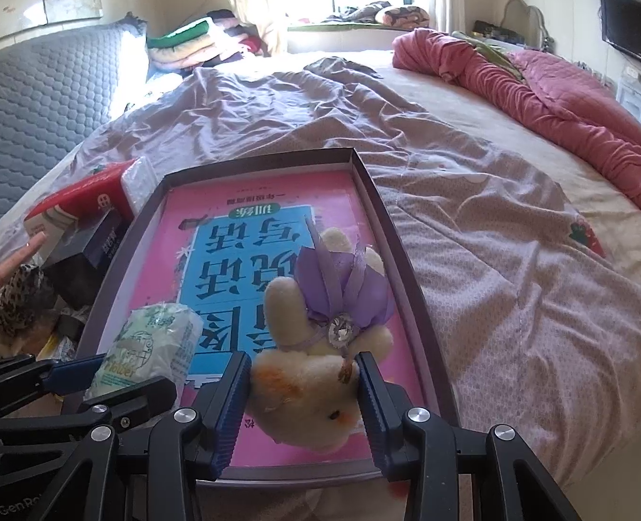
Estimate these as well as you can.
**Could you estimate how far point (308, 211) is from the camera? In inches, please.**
10.6in

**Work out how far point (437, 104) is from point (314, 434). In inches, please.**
27.1in

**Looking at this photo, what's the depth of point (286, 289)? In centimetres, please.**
11.4cm

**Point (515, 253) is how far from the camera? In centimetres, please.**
21.5cm

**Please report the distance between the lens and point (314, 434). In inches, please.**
3.9in

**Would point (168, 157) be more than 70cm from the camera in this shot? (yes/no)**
No

